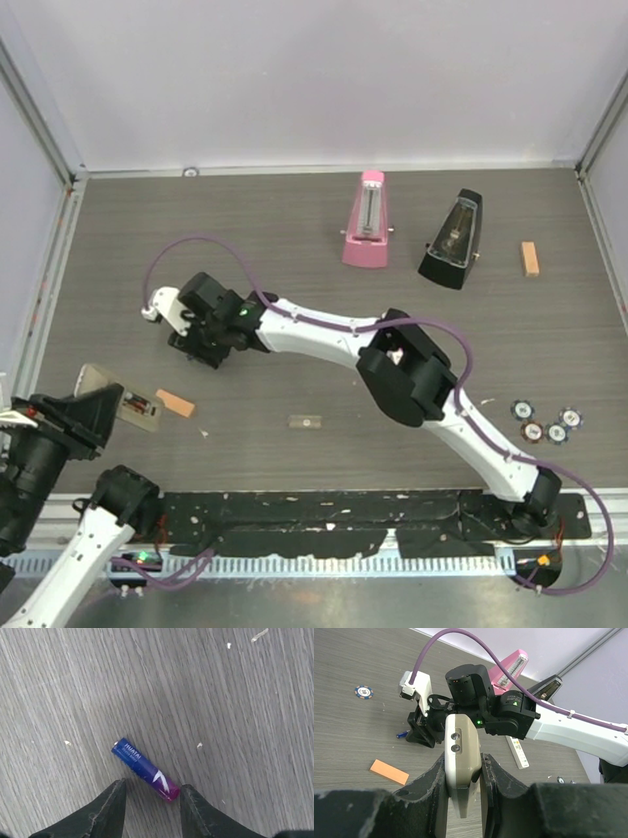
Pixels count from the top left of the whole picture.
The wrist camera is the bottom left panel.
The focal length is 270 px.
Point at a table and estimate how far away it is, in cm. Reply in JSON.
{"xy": [296, 699], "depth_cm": 15.1}
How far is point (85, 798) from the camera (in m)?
0.15
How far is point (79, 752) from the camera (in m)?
0.15
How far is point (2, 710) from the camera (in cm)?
14.1
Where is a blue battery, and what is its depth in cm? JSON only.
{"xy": [142, 765], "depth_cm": 14.7}
